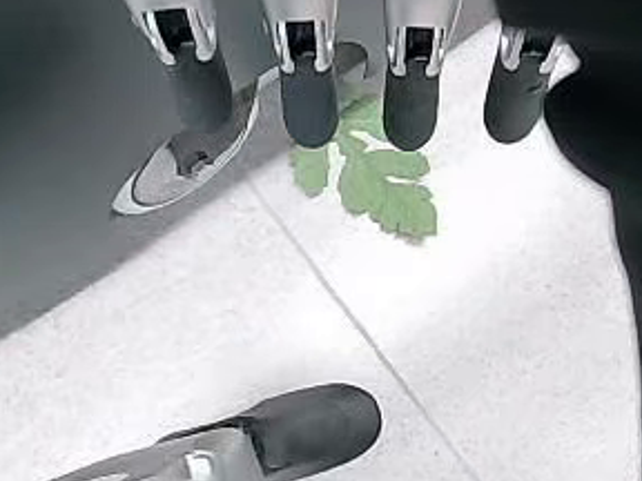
Has the surface at (549, 419) got more than 10 in of space between it and the camera? Answer in JSON. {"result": true}
Has the surface at (598, 205) got more than 20 in of space between it and the camera? Answer in JSON. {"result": true}
Has the surface at (179, 3) got more than 3 in of space between it and the camera? Answer in JSON. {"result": true}
Has the surface at (143, 21) got more than 10 in of space between it and the camera? Answer in JSON. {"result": false}
Has the surface at (96, 368) got more than 50 in of space between it and the camera? Answer in JSON. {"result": false}
Has the surface at (598, 326) got more than 52 in of space between it and the camera? Answer in JSON. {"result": false}
